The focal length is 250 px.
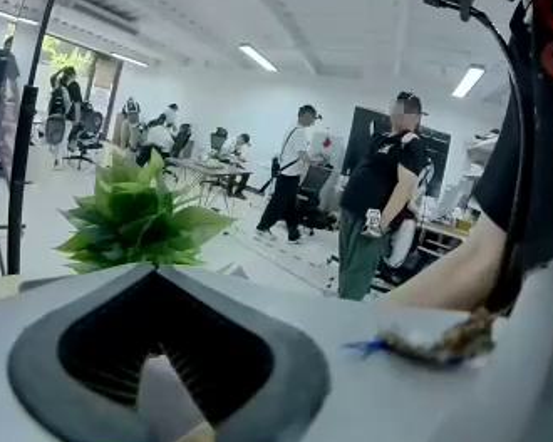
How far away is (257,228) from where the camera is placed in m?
3.431

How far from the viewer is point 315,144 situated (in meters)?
4.217

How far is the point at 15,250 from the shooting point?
48.1cm

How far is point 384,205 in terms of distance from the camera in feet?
5.590

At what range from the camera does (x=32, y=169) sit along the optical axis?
457 mm

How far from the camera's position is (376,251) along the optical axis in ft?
6.225

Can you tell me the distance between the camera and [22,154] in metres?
0.399

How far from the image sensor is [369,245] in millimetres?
1860
